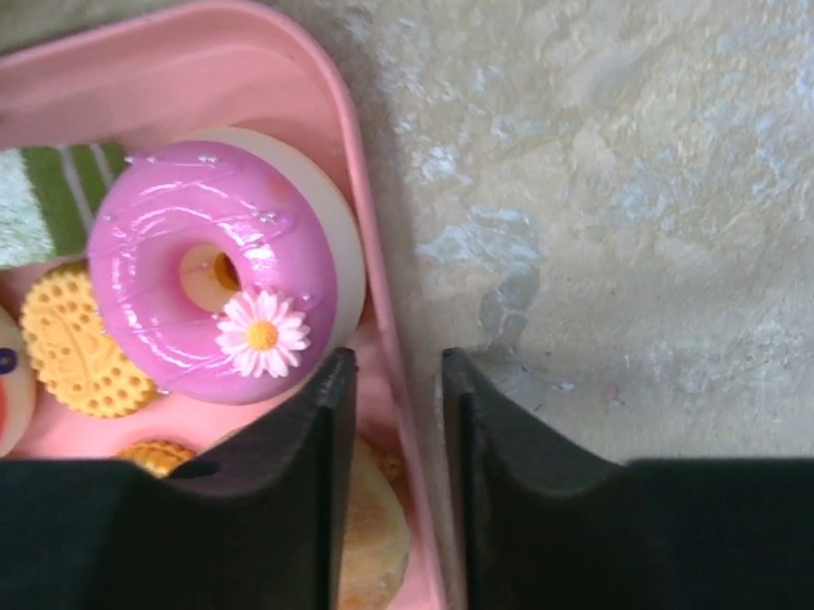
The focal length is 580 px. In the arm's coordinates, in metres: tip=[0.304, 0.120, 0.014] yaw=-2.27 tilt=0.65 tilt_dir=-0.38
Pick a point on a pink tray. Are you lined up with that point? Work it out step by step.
Pink tray: at (215, 63)
Where the gripper would land, going straight down: (398, 358)
Offset right in the picture ≈ -0.051 m
Offset up in the picture ≈ 0.073 m
Picture right, in the arm's axes = (cos(yaw), sin(yaw)) = (cos(-2.27), sin(-2.27)) = (-0.644, -0.765)
Picture up, in the arm's axes = (-sin(yaw), cos(yaw)) = (0.765, -0.644)
Move = offset right · picture right + offset up · picture up = -0.051 · (-0.644, -0.765) + 0.073 · (0.765, -0.644) = (0.089, -0.008) m
Goal = tip + move = (0.304, 0.120) + (0.089, -0.008) = (0.393, 0.112) m
Length of the move = √(0.089² + (-0.008)²) = 0.089 m
Lined up (within 0.02 m)? 0.089 ≥ 0.02, so no
